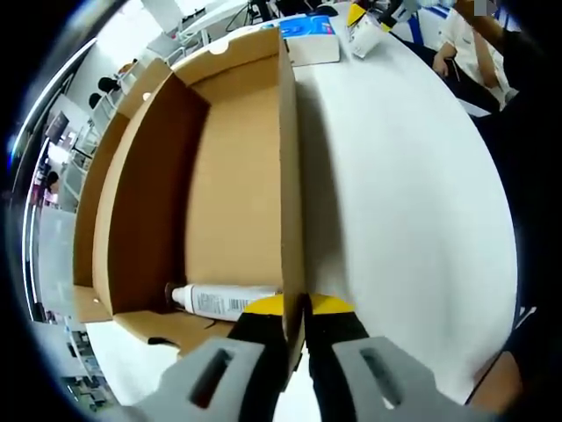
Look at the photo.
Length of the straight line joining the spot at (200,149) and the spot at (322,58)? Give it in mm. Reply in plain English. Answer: Straight line: 240 mm.
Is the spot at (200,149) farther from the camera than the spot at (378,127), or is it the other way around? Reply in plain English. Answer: the spot at (200,149)
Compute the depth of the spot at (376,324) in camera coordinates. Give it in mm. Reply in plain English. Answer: Estimated at 128 mm.
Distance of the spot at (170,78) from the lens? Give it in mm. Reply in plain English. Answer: 161 mm, roughly.
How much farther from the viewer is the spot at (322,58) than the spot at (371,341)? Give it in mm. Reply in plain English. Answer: Around 169 mm, I think.
